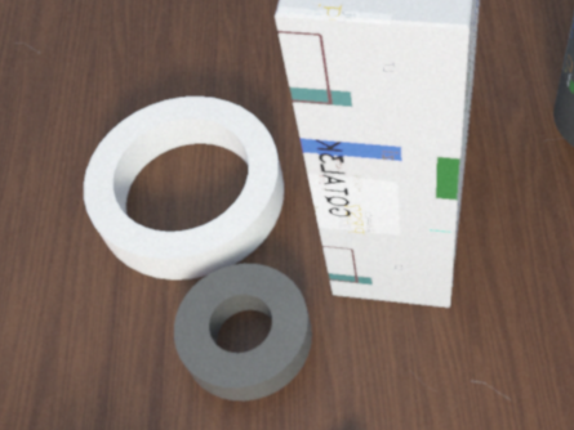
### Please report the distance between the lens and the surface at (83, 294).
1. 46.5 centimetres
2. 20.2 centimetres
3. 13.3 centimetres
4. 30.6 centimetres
1

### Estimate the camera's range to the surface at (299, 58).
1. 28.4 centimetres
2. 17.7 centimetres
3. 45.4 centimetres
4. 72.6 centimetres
1

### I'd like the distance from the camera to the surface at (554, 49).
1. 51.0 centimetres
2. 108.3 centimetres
1

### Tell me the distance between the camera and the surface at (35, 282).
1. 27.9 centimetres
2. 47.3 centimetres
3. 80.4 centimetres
2

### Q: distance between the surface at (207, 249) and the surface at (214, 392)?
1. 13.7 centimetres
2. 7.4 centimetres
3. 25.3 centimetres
2

